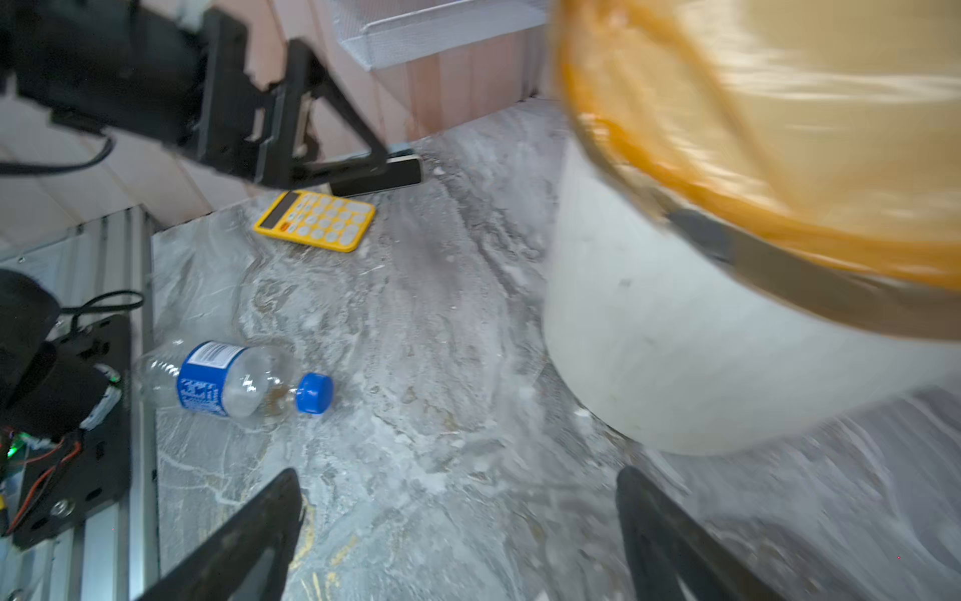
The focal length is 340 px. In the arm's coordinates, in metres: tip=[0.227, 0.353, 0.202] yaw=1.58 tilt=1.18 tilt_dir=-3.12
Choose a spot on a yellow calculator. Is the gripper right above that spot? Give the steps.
Yellow calculator: pixel (308, 218)
Going straight down, the gripper lands at: (465, 555)
Offset right in the image ≈ -0.197 m
Offset up in the image ≈ 0.343 m
Image right, in the arm's axes = (cos(yaw), sin(yaw)) = (cos(1.58), sin(1.58)) = (-0.009, 1.000)
Image up, in the arm's axes = (-sin(yaw), cos(yaw)) = (-1.000, -0.009)
Move = offset right × image right + offset up × image up = -0.197 × (-0.009, 1.000) + 0.343 × (-1.000, -0.009) = (-0.341, -0.200) m
Goal = tip + move = (0.227, 0.353) + (-0.341, -0.200) = (-0.114, 0.153) m
Length of the move = √((-0.341)² + (-0.200)²) = 0.395 m
Lined up (within 0.02 m)? 0.395 ≥ 0.02, so no
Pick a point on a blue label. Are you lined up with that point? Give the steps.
Blue label: pixel (201, 378)
Going straight down, the gripper lands at: (465, 555)
Offset right in the image ≈ -0.204 m
Offset up in the image ≈ 0.106 m
Image right, in the arm's axes = (cos(yaw), sin(yaw)) = (cos(1.58), sin(1.58)) = (-0.009, 1.000)
Image up, in the arm's axes = (-sin(yaw), cos(yaw)) = (-1.000, -0.009)
Move = offset right × image right + offset up × image up = -0.204 × (-0.009, 1.000) + 0.106 × (-1.000, -0.009) = (-0.104, -0.205) m
Goal = tip + move = (0.227, 0.353) + (-0.104, -0.205) = (0.123, 0.148) m
Length of the move = √((-0.104)² + (-0.205)²) = 0.230 m
Lined up (within 0.02 m)? 0.230 ≥ 0.02, so no
